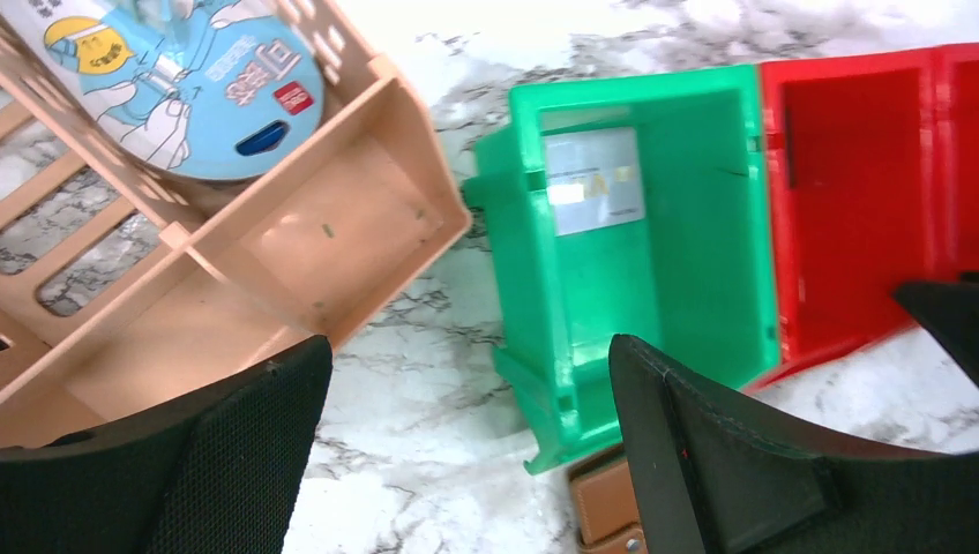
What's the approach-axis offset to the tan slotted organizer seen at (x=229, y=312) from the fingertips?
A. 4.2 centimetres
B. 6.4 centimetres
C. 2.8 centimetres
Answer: A
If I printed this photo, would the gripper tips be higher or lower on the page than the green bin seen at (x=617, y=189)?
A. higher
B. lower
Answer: B
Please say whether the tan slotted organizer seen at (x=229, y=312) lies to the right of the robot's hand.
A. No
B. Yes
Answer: A
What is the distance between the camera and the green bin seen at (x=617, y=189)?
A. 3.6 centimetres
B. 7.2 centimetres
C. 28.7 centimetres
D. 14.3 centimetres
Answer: C
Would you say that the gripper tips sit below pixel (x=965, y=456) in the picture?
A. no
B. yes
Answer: A
